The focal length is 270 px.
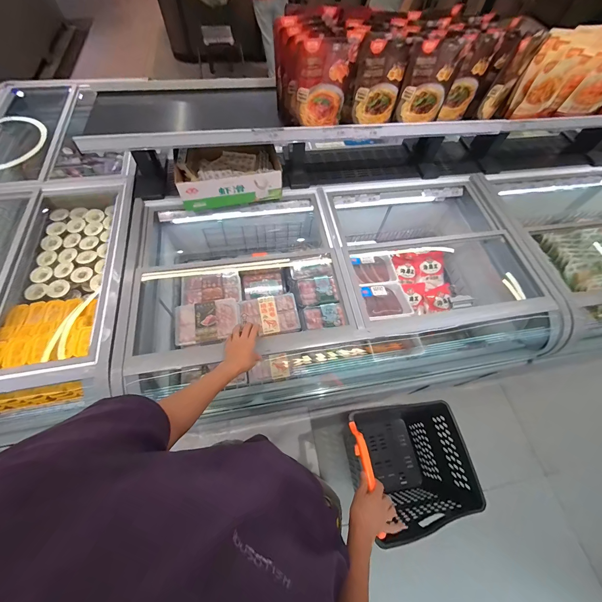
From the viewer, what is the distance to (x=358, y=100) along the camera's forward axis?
845mm

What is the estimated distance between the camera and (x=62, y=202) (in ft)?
4.951

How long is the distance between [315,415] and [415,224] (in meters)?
1.154

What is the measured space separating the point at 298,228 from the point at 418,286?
64.7 centimetres

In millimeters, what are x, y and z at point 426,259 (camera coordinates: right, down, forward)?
(621, -202, 1333)

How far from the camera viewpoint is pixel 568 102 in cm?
98.0

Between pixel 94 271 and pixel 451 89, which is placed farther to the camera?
pixel 94 271

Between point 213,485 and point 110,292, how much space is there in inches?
30.16

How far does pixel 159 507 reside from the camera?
24.6cm

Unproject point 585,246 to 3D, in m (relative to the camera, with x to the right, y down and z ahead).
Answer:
(1.527, -0.291, 1.452)

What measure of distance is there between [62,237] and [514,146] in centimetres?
233.7

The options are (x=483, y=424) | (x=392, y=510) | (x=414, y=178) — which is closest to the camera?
(x=392, y=510)

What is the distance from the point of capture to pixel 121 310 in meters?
0.825

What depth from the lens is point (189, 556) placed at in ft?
0.692

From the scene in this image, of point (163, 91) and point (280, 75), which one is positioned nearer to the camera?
point (280, 75)

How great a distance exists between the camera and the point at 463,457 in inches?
40.90

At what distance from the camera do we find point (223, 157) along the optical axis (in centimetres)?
107.7

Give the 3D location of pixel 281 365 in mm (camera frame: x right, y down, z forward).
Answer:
(-76, 248, 1040)

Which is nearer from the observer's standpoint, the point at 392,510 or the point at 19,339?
the point at 392,510

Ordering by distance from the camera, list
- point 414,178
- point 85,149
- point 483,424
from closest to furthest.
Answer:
1. point 85,149
2. point 414,178
3. point 483,424

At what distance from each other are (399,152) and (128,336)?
1.339 metres

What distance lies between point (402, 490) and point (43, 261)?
2.122m

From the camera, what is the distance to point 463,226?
4.390 feet
